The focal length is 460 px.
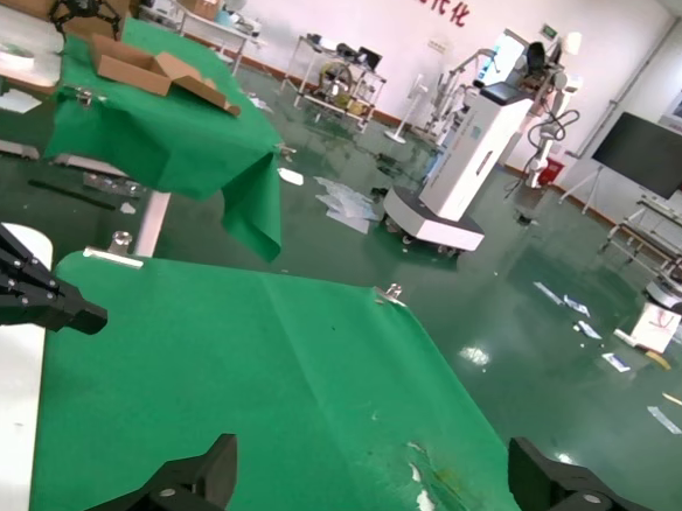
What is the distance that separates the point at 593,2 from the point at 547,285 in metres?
4.339

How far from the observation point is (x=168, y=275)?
65.9cm

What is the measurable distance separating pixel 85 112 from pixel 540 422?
2.198 metres

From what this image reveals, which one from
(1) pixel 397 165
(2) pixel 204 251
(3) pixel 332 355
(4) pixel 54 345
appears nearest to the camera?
(4) pixel 54 345

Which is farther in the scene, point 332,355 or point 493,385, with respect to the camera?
point 493,385

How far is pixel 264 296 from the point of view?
0.721 metres

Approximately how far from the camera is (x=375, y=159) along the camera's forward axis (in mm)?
4708

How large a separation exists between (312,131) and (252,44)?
1313 mm

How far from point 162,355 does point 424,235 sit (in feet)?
8.915

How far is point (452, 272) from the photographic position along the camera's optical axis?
320.3 cm

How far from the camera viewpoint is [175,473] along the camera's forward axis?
0.413 feet

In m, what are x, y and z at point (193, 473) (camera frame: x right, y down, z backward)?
(-0.041, 0.061, -0.127)

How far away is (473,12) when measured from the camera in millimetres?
5614

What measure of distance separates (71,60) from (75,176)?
116.5cm

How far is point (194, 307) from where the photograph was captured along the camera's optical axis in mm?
629

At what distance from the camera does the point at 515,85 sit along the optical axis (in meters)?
3.196

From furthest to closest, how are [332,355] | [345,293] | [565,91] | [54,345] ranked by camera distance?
[565,91], [345,293], [332,355], [54,345]

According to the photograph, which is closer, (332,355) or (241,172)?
(332,355)

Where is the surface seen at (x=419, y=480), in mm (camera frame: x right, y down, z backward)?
(96, 273, -546)

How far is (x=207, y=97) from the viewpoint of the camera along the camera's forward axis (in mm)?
1258

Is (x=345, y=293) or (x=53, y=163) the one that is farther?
(x=53, y=163)

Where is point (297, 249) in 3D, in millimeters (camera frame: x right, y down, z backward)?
(-244, -35, -2565)

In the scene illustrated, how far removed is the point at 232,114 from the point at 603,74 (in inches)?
263.03
